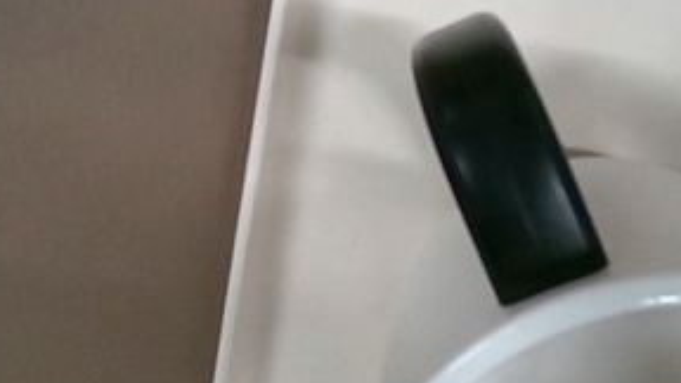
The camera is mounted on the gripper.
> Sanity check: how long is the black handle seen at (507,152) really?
0.039 meters
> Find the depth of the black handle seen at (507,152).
0.121 meters
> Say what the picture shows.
It shows a close, slightly blurry view of a black handle beside a white curved rim, on a pale surface with a brownish-grey area to the left.
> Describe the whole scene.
A black, curved handle-like piece sits next to the rim of a white, rounded object at the lower right. They are over a pale, off-white surface with soft shadows, and a plain brownish-grey area fills the left side beyond the surface's edge.
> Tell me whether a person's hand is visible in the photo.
No, there isn't one.
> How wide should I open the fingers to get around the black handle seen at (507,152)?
0.016 meters
